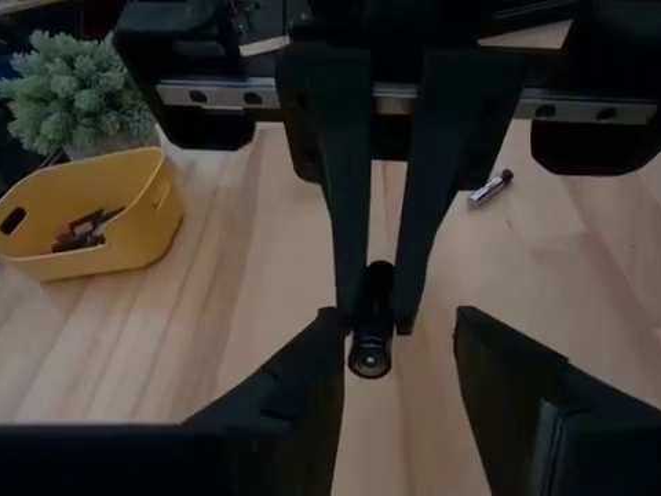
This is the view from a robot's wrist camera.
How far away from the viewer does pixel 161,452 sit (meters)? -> 0.04
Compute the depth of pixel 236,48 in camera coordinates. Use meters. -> 0.16
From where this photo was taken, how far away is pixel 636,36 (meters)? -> 0.12
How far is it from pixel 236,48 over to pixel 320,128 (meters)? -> 0.05
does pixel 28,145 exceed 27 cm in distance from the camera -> Yes
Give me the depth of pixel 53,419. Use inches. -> 11
